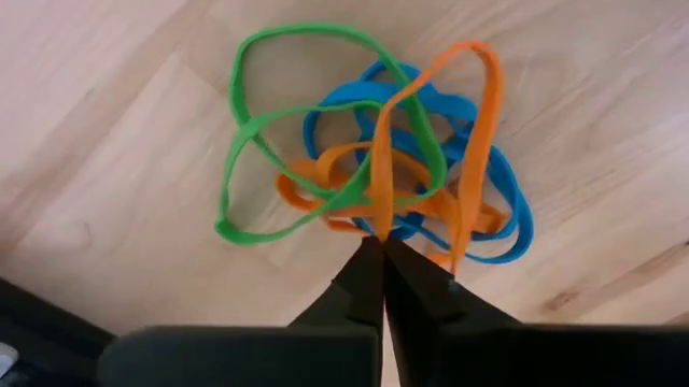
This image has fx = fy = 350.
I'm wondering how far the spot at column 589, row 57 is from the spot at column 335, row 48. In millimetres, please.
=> approx 80 millimetres
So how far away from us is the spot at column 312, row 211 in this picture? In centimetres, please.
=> Approximately 11.7 centimetres.
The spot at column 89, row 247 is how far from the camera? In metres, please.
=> 0.133 metres from the camera.
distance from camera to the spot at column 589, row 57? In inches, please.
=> About 4.3 inches from the camera.
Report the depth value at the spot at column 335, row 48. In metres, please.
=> The spot at column 335, row 48 sits about 0.103 metres away.
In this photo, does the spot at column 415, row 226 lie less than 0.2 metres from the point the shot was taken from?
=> yes
